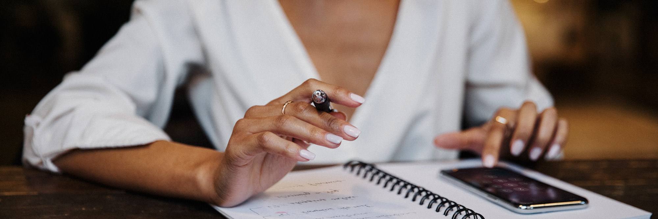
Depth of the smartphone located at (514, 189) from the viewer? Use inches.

21.0 in

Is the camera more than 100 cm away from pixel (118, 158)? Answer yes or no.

no

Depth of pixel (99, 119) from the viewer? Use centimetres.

62.3 cm

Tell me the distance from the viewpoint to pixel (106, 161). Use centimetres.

59.4 cm

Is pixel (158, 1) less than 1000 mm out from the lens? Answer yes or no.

yes

